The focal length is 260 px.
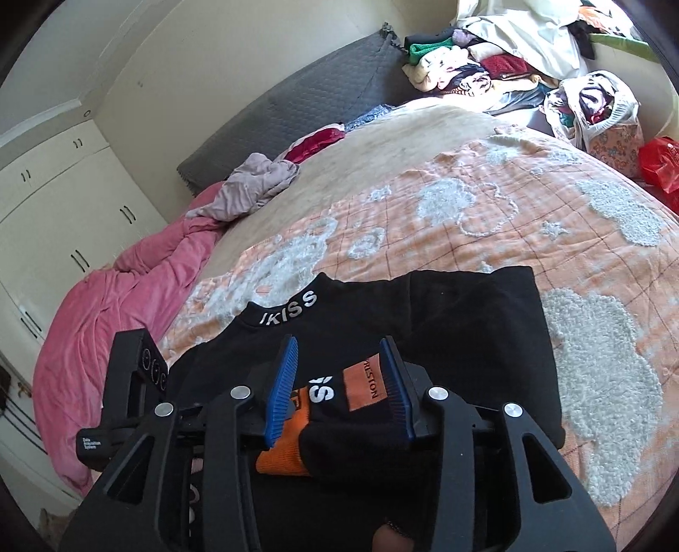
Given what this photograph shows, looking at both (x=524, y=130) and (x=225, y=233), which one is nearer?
(x=524, y=130)

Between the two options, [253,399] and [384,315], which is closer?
[253,399]

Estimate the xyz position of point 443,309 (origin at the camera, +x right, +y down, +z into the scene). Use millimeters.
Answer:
(90, 26, 208)

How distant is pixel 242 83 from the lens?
1627 mm

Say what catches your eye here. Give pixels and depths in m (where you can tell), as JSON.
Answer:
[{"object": "red bag", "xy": [658, 166]}, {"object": "mauve garment", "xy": [255, 183], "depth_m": 1.064}, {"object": "orange patterned bedspread", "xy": [467, 212], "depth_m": 0.298}, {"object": "orange cuff", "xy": [280, 454], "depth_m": 0.168}, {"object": "pink blanket", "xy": [106, 306]}, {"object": "black sweatshirt", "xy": [467, 323], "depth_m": 0.174}]

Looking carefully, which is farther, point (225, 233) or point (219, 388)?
point (225, 233)

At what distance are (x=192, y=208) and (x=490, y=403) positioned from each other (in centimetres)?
137.1

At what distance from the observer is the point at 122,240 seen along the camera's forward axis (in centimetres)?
192.5

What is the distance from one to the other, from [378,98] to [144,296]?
5.900 feet

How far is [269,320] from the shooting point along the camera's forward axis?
0.343 meters

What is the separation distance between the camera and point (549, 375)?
0.369 feet

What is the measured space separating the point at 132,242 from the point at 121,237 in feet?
0.468

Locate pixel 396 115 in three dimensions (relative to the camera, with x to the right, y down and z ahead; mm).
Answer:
(306, -846, 1137)

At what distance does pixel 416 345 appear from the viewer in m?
0.196

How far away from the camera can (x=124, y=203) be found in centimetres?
199.3

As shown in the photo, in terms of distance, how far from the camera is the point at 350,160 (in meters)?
0.853

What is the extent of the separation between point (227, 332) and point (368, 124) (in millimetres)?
1423

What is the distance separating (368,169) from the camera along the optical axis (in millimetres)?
664
